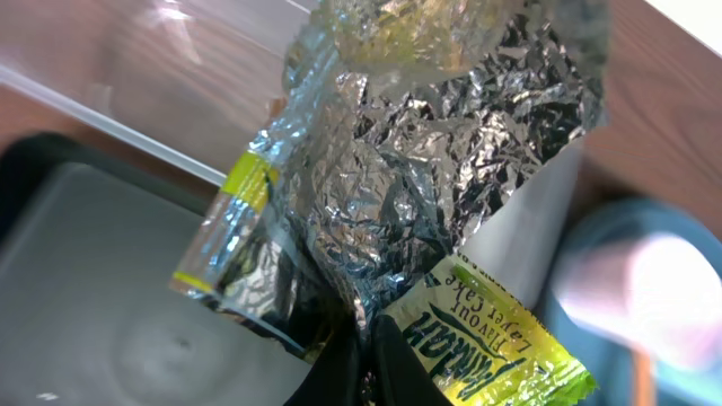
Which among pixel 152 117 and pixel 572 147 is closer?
pixel 152 117

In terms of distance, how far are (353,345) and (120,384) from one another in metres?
0.239

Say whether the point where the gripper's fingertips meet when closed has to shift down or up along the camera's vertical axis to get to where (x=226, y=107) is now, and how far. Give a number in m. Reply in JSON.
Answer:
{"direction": "up", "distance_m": 0.106}

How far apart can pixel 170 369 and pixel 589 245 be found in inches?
12.72

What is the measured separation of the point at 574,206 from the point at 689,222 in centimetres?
8.5

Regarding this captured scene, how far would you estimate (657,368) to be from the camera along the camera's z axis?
29.3cm

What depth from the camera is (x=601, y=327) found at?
0.269 metres

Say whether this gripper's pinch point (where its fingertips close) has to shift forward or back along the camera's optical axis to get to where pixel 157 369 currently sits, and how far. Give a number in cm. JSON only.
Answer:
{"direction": "forward", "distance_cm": 14.5}

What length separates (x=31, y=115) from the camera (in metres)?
0.245

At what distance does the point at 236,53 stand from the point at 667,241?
0.339 m

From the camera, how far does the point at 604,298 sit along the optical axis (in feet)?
0.841

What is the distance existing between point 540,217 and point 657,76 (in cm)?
22.2

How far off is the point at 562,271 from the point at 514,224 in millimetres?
54

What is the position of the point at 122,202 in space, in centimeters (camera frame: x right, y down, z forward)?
(-16.5, -0.1, 24.9)

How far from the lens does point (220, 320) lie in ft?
0.831

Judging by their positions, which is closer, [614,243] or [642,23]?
[614,243]

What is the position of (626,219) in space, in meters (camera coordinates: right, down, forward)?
(0.214, 0.013, 0.295)

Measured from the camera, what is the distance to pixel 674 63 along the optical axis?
1.292 ft

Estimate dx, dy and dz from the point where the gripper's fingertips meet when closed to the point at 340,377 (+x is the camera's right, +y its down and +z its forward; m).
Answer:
(-0.003, -0.004, -0.033)

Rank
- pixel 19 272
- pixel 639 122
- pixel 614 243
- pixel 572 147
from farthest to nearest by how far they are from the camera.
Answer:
pixel 639 122, pixel 572 147, pixel 614 243, pixel 19 272

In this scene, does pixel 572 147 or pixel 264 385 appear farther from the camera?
pixel 572 147

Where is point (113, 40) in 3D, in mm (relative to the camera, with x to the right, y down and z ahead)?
(-182, -119, 263)

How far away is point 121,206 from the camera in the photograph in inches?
9.78

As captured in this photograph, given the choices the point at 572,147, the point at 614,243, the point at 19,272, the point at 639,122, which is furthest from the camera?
the point at 639,122

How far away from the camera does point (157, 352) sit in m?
0.242

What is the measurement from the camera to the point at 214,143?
0.884 ft

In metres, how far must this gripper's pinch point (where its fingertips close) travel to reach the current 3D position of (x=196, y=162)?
0.216
